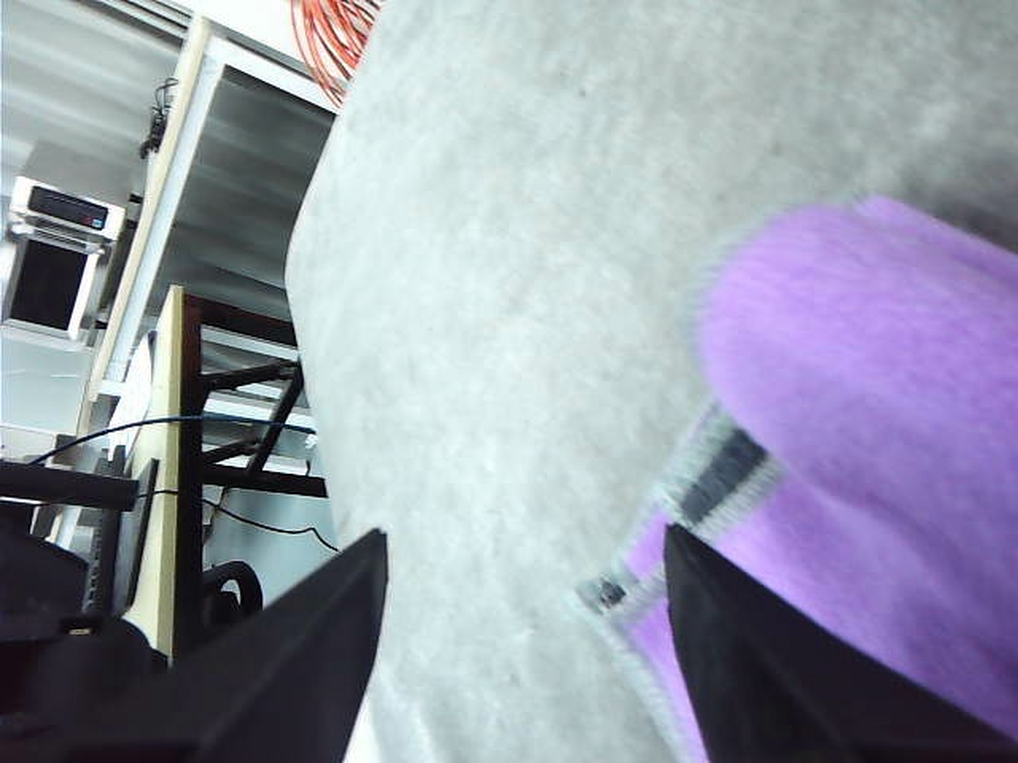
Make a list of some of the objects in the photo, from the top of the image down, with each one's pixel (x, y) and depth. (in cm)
purple cloth: [870, 348]; 11.1 cm
wooden table: [153, 608]; 73.2 cm

